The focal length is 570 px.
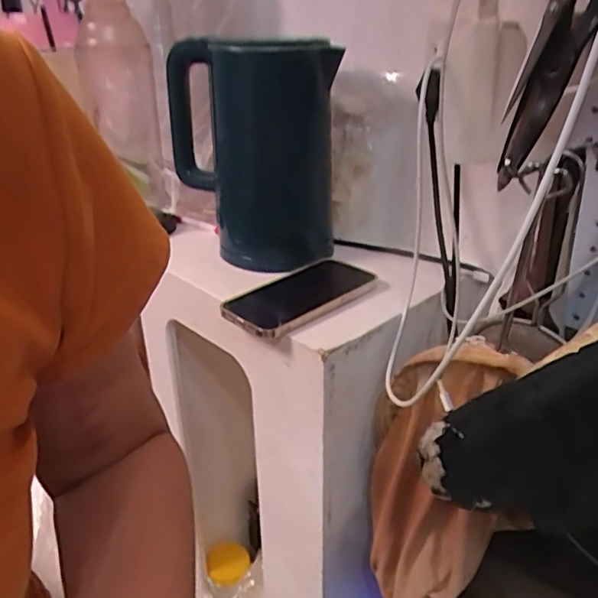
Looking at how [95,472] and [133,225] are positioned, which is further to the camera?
[95,472]

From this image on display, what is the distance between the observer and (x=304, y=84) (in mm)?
610

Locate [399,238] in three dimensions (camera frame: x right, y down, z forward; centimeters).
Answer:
(12.1, -7.2, 68.1)

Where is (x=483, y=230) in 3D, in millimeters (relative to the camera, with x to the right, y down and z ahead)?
(209, -77, 641)

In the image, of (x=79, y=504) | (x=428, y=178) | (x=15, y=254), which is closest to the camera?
(x=15, y=254)

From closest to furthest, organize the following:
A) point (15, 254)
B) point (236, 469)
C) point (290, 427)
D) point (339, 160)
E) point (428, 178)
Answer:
point (15, 254), point (290, 427), point (428, 178), point (339, 160), point (236, 469)

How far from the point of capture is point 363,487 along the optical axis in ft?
2.055

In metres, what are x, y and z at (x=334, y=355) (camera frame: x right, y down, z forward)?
(0.032, 0.051, 0.507)

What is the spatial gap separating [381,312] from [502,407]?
231 millimetres

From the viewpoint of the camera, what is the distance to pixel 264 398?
0.588 metres

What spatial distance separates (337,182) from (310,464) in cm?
34.9

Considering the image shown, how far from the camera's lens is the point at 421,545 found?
54.2 centimetres

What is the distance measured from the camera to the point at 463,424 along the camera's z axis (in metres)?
0.341

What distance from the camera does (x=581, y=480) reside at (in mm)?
354

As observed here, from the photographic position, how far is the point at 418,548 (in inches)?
21.34

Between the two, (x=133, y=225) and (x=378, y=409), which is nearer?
(x=133, y=225)

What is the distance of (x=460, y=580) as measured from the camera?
52.3cm

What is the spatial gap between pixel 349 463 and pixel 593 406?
30.3cm

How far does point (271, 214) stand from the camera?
2.168 feet

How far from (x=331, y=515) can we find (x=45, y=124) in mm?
517

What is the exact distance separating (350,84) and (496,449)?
18.63 inches

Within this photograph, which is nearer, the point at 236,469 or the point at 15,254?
the point at 15,254

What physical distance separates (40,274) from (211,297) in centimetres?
41.0
